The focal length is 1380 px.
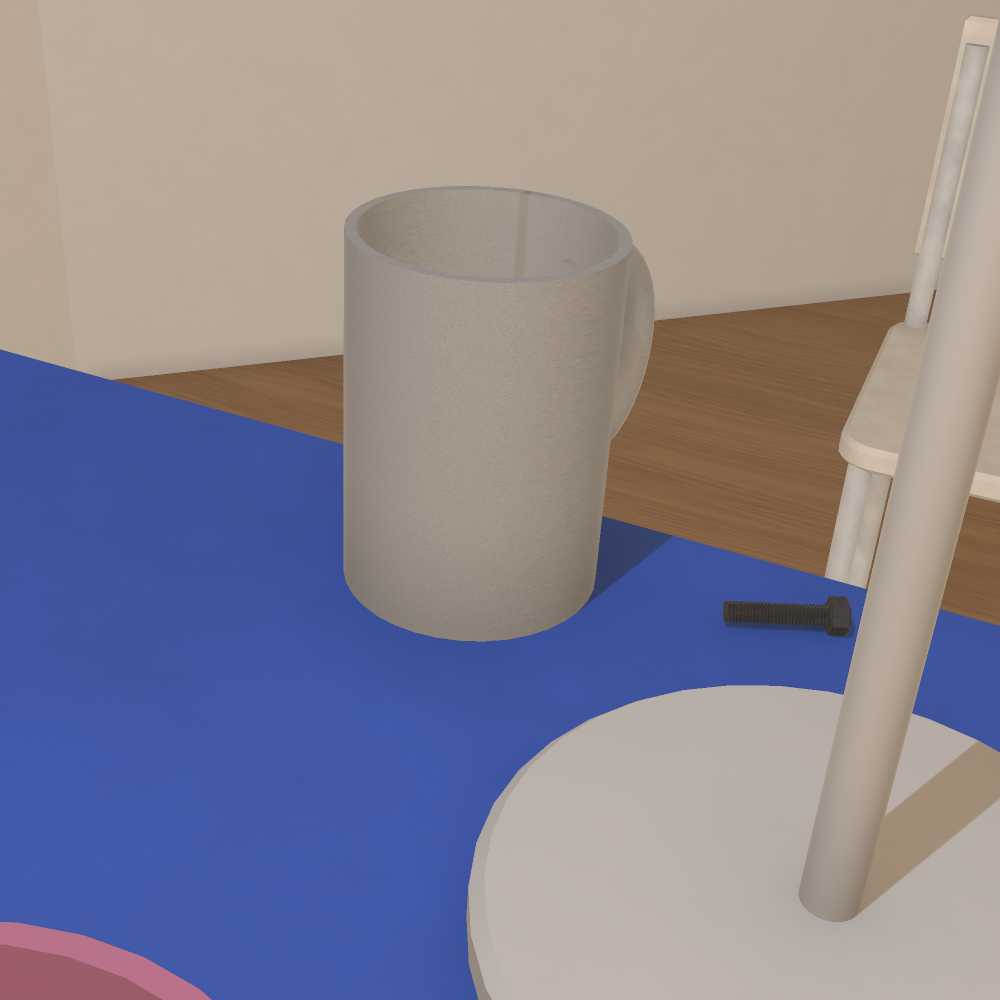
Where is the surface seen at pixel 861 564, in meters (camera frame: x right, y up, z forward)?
(0.524, -0.093, 1.995)

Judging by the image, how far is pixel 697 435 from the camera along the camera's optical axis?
2525mm

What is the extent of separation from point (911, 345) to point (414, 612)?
151.6cm

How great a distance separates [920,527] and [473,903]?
11.4 centimetres

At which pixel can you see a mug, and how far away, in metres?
(484,403), 0.329 metres

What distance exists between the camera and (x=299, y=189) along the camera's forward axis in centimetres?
254.3

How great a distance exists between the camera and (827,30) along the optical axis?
110.51 inches

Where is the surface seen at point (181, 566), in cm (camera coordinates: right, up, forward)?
(-8.9, -1.9, 38.7)

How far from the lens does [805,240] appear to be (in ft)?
9.988

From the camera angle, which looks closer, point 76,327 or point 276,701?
point 276,701

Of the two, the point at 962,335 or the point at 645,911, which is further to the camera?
the point at 645,911

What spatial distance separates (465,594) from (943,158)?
5.011 feet

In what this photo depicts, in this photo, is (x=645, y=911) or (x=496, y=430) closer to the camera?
(x=645, y=911)

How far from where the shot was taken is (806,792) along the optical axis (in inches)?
11.77

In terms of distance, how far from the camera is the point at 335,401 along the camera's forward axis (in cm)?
255.9

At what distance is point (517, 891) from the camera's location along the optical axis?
26.9 cm

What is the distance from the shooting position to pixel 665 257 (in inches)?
115.14

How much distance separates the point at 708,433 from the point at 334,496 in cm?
215.7
